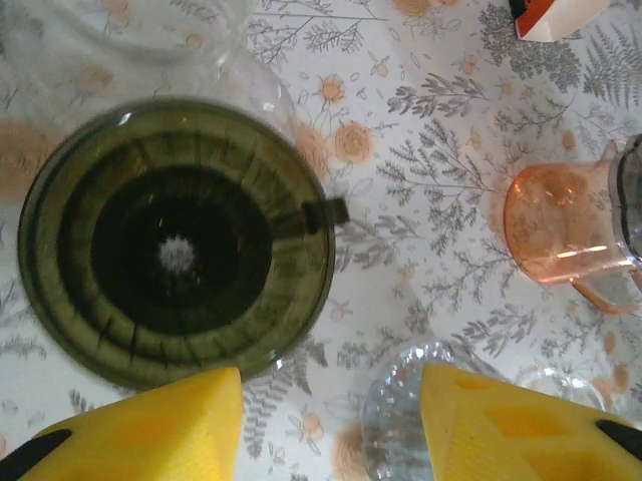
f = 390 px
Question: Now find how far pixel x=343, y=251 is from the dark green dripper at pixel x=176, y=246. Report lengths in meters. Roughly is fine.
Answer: 0.10 m

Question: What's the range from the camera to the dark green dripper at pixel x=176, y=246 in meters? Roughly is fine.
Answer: 0.21 m

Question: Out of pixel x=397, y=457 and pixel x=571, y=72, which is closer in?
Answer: pixel x=397, y=457

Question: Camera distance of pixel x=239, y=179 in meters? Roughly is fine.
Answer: 0.18 m

